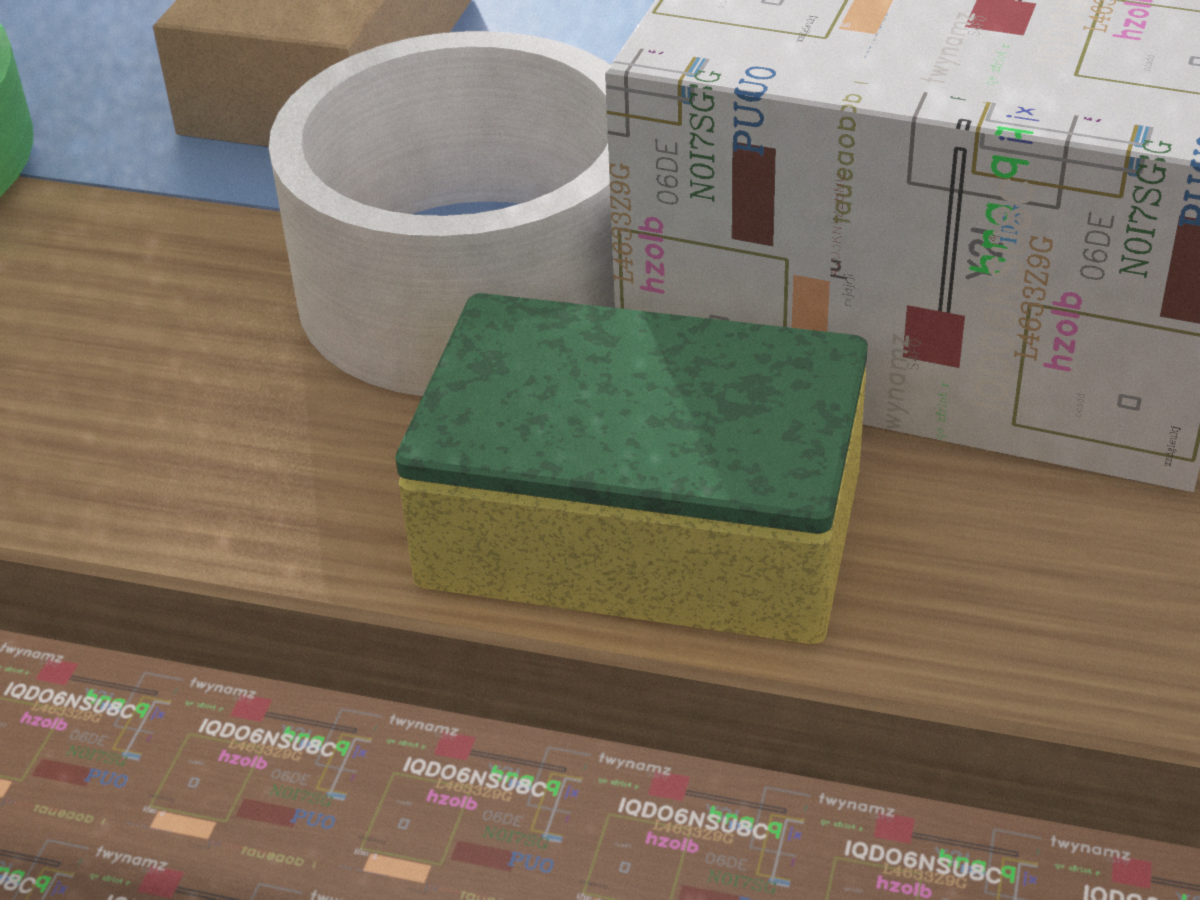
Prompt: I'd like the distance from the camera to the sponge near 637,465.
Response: Roughly 0.390 metres

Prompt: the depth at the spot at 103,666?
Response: Roughly 1.670 metres

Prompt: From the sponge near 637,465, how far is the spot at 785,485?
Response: Roughly 0.030 metres

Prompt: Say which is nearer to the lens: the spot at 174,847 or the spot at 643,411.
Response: The spot at 643,411

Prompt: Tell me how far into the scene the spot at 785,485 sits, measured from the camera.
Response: Roughly 0.384 metres

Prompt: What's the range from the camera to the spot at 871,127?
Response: Roughly 0.400 metres

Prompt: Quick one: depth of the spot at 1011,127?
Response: Roughly 0.391 metres

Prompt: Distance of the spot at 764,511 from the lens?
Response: Roughly 0.380 metres

